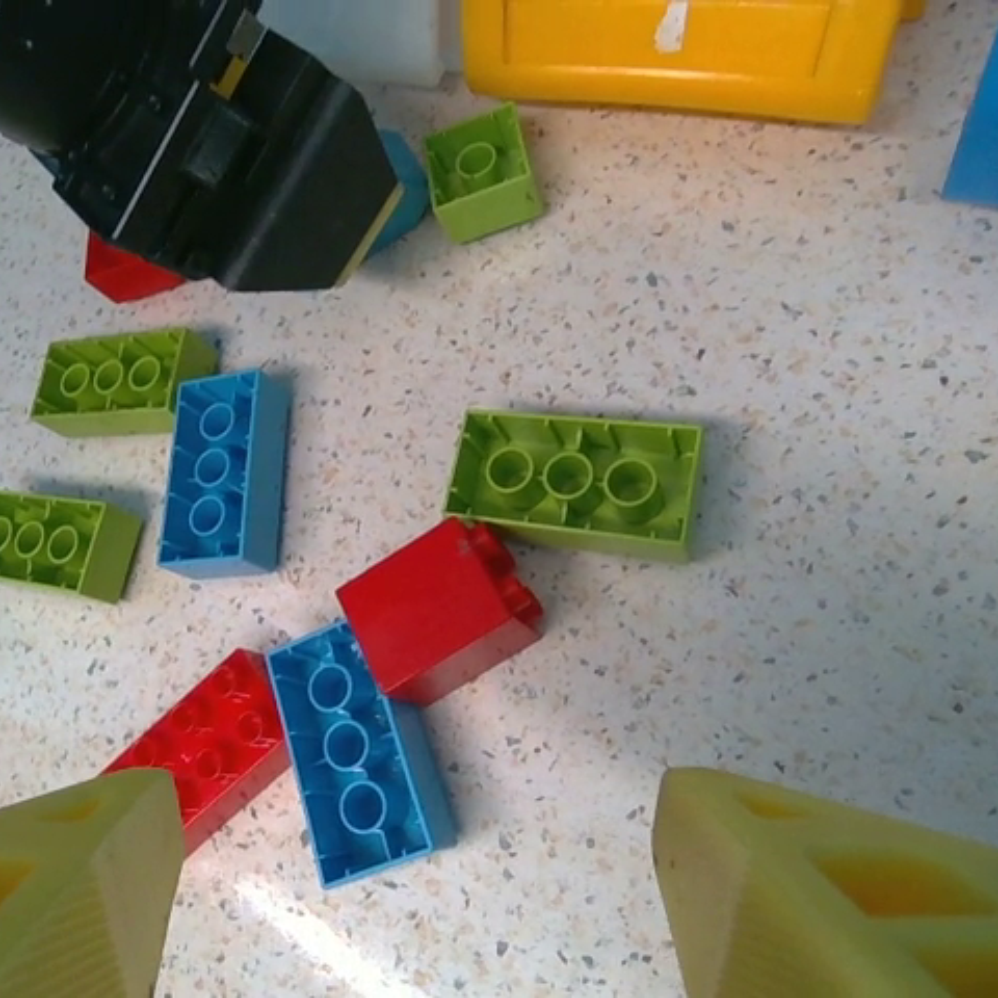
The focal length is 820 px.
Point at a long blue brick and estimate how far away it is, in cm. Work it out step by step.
Pixel: (362, 759)
Edge pixels: (326, 628), (391, 865)
Size in pixels = sqrt((391 - 326)^2 + (865 - 628)^2) = 246 px
Actual size: about 6.2 cm
Depth = focal length * actual size / size in pixels = 820 * 6.2 / 246 = 20.7 cm
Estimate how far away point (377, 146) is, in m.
0.215
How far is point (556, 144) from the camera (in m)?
0.272
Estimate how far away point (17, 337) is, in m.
0.349
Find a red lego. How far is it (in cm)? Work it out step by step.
Pixel: (439, 612)
Edge pixels: (402, 549), (477, 674)
Size in pixels = sqrt((477 - 402)^2 + (674 - 549)^2) = 146 px
Actual size: about 3.9 cm
Depth = focal length * actual size / size in pixels = 820 * 3.9 / 146 = 21.9 cm
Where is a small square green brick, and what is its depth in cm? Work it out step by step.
Pixel: (481, 181)
Edge pixels: (462, 123), (498, 230)
Size in pixels = sqrt((498 - 462)^2 + (230 - 123)^2) = 113 px
Actual size: about 3.6 cm
Depth = focal length * actual size / size in pixels = 820 * 3.6 / 113 = 26.1 cm
